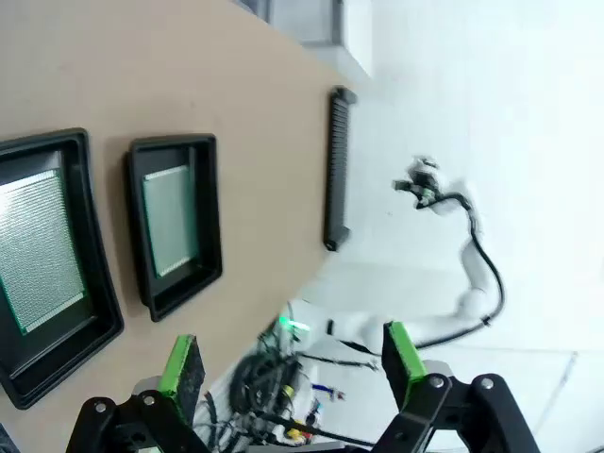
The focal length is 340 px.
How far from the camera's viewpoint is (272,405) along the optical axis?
1069 mm

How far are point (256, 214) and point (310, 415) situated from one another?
111.6 centimetres

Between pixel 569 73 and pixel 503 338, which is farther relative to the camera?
pixel 503 338

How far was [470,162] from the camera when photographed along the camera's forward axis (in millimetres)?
1917

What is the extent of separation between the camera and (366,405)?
100.10 inches

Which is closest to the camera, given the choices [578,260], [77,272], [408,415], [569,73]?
[408,415]

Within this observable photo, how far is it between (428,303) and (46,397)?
7.122ft

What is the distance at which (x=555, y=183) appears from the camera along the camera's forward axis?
1718mm

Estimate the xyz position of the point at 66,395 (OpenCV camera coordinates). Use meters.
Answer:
(-0.222, 0.157, 0.242)

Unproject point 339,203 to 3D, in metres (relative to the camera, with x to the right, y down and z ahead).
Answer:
(0.120, -0.084, 1.045)

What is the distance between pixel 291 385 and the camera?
1242 mm

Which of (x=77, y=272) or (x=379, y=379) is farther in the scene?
(x=379, y=379)

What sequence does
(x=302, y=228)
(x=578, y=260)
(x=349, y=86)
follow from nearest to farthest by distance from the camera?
(x=302, y=228) → (x=349, y=86) → (x=578, y=260)

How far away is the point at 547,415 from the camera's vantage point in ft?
6.67

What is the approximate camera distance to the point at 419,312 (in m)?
2.11

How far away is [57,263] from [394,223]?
2.06m

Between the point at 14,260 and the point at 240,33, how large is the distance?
436 millimetres

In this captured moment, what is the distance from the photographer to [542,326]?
191.7 cm

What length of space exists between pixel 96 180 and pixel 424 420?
31.2 cm

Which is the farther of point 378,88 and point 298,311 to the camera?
point 378,88

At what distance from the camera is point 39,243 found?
0.727 feet

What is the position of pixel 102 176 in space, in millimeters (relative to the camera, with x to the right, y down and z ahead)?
(-186, -51, 281)

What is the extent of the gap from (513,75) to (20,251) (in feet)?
7.71
